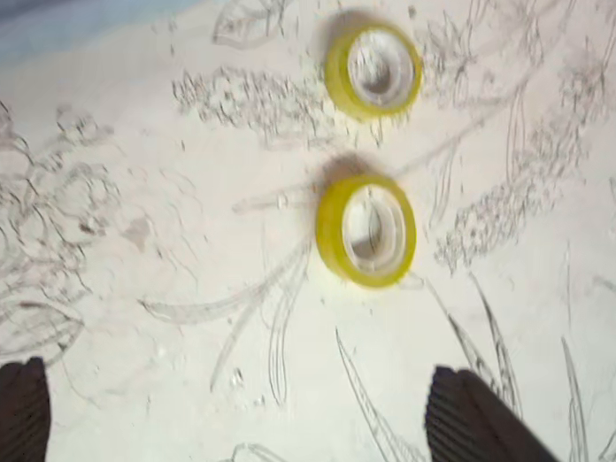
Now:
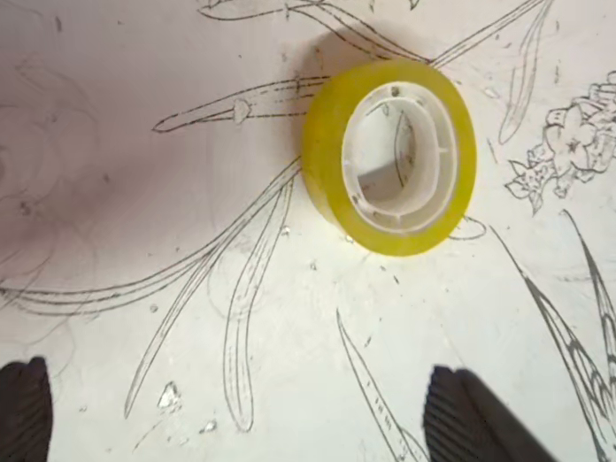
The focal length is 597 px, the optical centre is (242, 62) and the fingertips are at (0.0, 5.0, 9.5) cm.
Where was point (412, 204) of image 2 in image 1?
[380, 263]
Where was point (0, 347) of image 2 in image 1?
[140, 340]
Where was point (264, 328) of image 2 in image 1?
[293, 337]
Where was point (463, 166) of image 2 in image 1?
[409, 241]
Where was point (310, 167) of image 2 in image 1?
[322, 237]
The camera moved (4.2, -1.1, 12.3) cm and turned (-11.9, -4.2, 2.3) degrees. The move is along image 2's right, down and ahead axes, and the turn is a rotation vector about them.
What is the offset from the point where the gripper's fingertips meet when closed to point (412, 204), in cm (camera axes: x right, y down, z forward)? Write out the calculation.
Match in image 1: (380, 263)
Lens distortion: small, but non-square pixels can throw off triangulation
Depth by eye ≈ 16.1 cm
Right of the camera ≈ 4.6 cm
Down from the camera ≈ 3.6 cm
From the fingertips = (right, down, depth) − fingertips = (4.6, 3.6, 16.1) − (0.0, 5.0, 9.5) = (4.6, -1.4, 6.6) cm
Would closing now pinch that exact spot? no
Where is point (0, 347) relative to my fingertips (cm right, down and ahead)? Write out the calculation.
Match in image 1: (140, 340)
Lens distortion: small
Without the rotation = (140, 340) rotated by (11.9, 4.2, -2.3) degrees = (198, 202)
Disparity in x = 198 − 0 = 198 px
Pixels from centre = 198 − 242 = -44 px
Depth = (focal length × move right − pixels from centre × move ahead) ÷ disparity = (597 × 4.2 − (-44) × 12.3) ÷ 198 = (2507.4 − (-541.2)) ÷ 198 = 3048.6 ÷ 198 = 15.4 cm
Right of the camera ≈ -6.2 cm
Down from the camera ≈ 6.9 cm
From the fingertips = (right, down, depth) − fingertips = (-6.2, 6.9, 15.4) − (0.0, 5.0, 9.5) = (-6.2, 1.9, 5.9) cm
Would closing now pinch that exact spot? no
